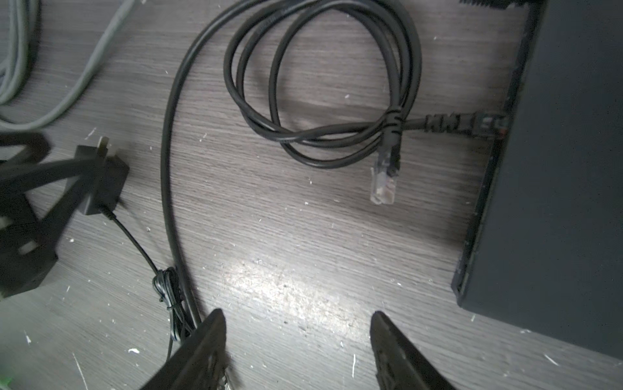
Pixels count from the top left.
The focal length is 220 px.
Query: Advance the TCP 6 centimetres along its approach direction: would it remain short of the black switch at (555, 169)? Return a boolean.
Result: false
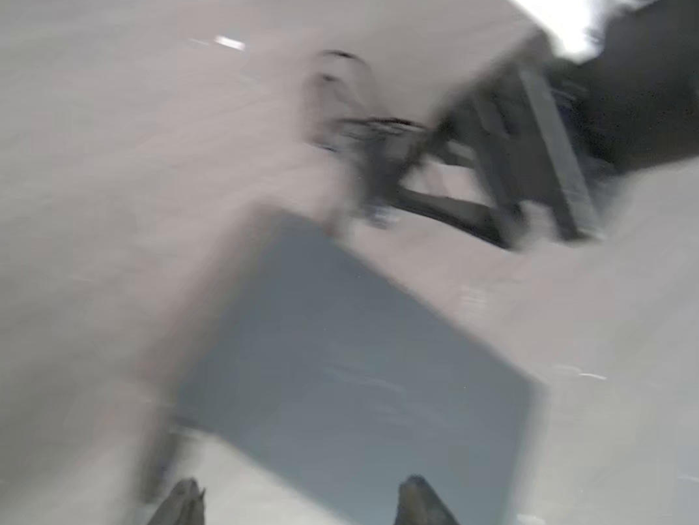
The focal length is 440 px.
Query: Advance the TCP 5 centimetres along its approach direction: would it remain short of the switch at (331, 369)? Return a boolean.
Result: true
